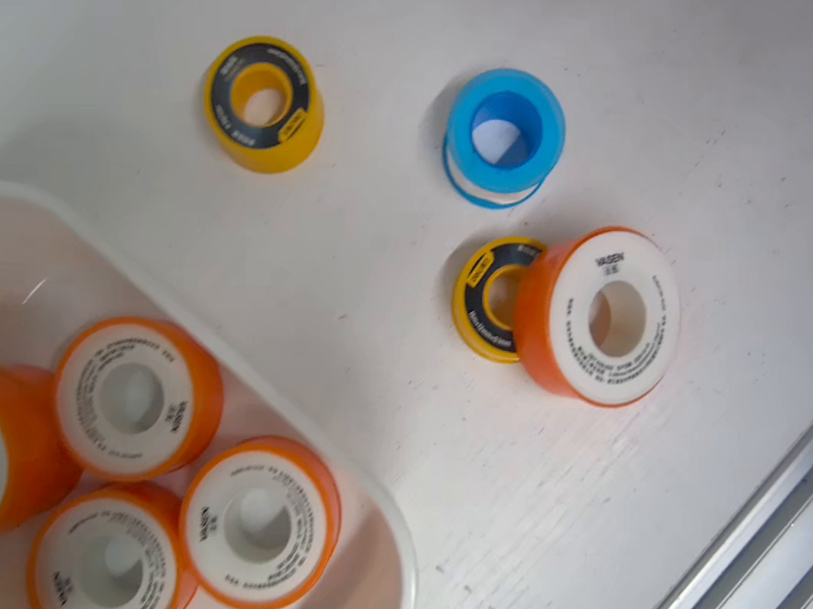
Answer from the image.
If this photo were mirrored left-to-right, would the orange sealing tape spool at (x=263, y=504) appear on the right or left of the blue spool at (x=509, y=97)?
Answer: right
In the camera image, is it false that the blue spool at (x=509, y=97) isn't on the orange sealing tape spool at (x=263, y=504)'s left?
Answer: no
